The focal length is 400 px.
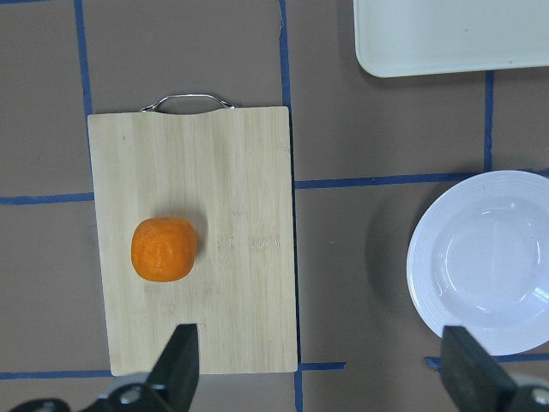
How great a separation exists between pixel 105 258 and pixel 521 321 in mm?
522

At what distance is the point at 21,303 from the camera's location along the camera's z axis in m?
0.52

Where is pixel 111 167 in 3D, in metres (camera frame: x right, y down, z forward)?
(-0.201, -0.049, 0.484)

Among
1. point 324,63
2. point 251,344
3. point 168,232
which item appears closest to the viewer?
point 168,232

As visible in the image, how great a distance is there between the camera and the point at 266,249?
494 millimetres

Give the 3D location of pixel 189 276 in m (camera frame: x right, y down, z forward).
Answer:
(-0.110, 0.087, 0.502)

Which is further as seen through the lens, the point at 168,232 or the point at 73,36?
the point at 73,36

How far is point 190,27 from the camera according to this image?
0.47m

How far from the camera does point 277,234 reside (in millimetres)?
491

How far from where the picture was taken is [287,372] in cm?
52.3

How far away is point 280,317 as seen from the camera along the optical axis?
0.51 meters

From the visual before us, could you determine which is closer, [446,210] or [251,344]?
[446,210]

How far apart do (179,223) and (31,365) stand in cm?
30.2

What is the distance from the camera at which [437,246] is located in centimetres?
47.6

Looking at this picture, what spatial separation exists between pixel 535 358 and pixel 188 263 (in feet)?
1.51

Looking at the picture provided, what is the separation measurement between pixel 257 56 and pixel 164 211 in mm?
219

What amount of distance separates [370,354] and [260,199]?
247 millimetres

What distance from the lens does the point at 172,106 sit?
0.48 meters

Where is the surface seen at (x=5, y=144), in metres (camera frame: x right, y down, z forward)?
(-0.339, -0.079, 0.496)

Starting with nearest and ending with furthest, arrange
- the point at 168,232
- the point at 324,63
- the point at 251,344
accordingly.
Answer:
1. the point at 168,232
2. the point at 324,63
3. the point at 251,344

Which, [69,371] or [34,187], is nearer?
[34,187]

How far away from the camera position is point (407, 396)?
523mm

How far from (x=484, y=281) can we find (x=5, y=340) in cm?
62.9
